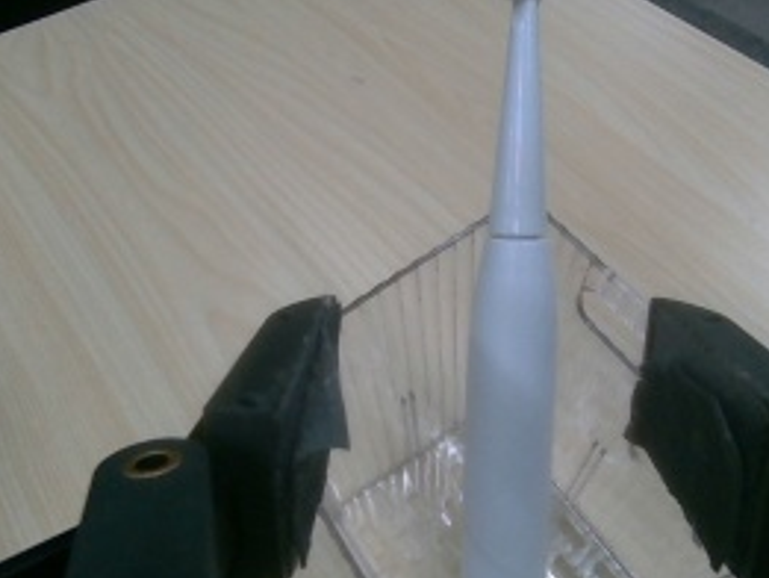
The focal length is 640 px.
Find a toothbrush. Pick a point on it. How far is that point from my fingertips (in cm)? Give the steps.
Where the fingertips would meet: pixel (482, 338), depth ≈ 11.2 cm
Toothbrush: pixel (514, 305), depth ≈ 16.0 cm
Ahead = object depth − fingertip depth = 16.0 − 11.2 = 4.8 cm
Right of the fingertips ≈ 1.2 cm
Down from the fingertips ≈ -0.5 cm
Straight-line distance = √(ahead² + right² + down²) = √(4.8² + 1.2² + (-0.5)²) = 5.0 cm
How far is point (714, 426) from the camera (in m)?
0.079
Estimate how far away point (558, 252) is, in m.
0.170
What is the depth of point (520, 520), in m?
0.170
